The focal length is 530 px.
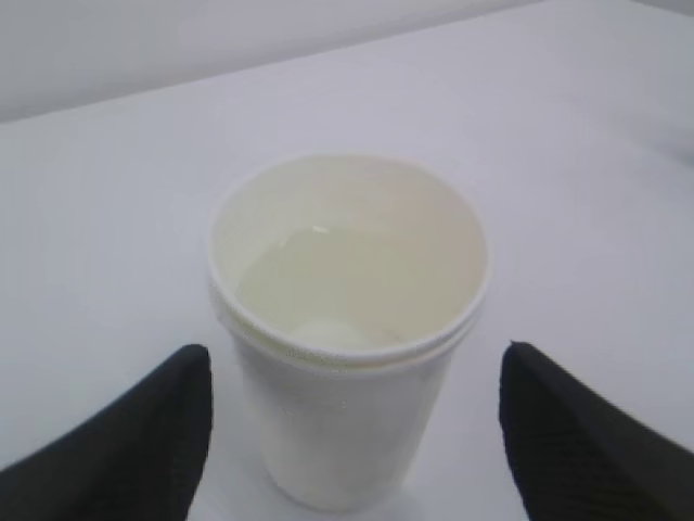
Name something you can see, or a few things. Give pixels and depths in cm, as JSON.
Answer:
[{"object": "white paper cup", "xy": [347, 326], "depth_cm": 21.8}]

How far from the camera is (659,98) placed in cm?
42.3

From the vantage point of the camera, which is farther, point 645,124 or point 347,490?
point 645,124

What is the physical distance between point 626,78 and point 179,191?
38.2cm

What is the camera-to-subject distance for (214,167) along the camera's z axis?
31.3cm

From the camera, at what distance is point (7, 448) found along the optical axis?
0.567 feet

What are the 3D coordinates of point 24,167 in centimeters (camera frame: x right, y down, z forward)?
(-18.0, -4.2, 30.1)

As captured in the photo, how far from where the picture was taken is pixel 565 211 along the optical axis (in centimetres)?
29.4

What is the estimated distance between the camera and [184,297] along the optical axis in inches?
9.01

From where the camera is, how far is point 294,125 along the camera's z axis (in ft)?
1.178

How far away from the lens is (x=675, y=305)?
240 millimetres

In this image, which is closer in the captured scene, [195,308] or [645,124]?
[195,308]

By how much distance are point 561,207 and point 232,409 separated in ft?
0.683

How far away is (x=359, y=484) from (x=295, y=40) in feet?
1.253

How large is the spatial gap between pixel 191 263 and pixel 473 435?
143mm

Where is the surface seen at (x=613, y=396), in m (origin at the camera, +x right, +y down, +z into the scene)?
(0.099, 0.057, 0.200)

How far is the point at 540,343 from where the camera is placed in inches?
8.61

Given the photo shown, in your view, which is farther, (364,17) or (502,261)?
(364,17)
